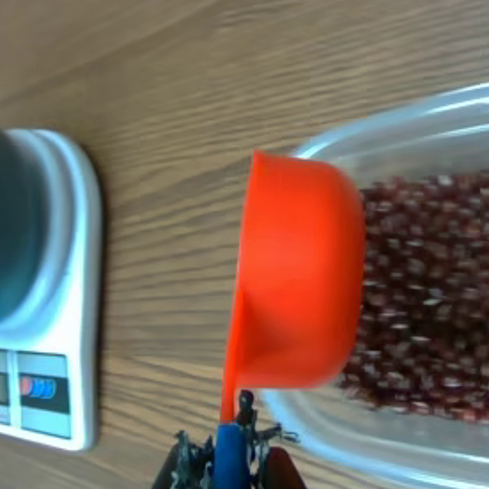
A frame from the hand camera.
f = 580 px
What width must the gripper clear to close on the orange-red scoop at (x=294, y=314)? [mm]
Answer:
29 millimetres
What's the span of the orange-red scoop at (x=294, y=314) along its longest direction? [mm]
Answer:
55 millimetres
